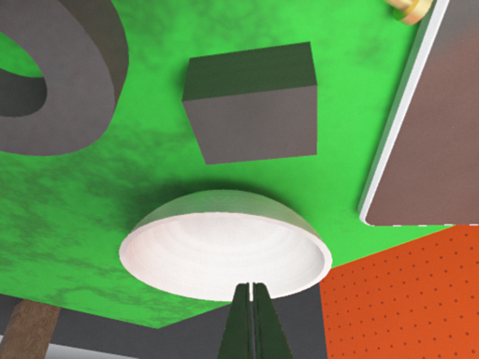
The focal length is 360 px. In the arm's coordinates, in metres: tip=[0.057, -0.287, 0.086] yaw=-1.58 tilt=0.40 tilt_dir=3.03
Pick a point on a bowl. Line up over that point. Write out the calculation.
Bowl: at (224, 246)
Where the gripper would land: (251, 217)
Offset right in the picture: about -0.013 m
Offset up in the picture: about -0.072 m
Picture right, in the arm's axes = (cos(yaw), sin(yaw)) = (cos(-1.58), sin(-1.58)) = (-0.009, -1.000)
Picture up, in the arm's axes = (-sin(yaw), cos(yaw)) = (1.000, -0.009)
Move = offset right * picture right + offset up * picture up = -0.013 * (-0.009, -1.000) + (-0.072) * (1.000, -0.009) = (-0.072, 0.014) m
Target = tip + move = (0.057, -0.287) + (-0.072, 0.014) = (-0.015, -0.273) m
Distance to move = sqrt((-0.072)^2 + 0.014^2) = 0.073 m
Lined up already (within 0.02 m)? 0.073 >= 0.02, so no
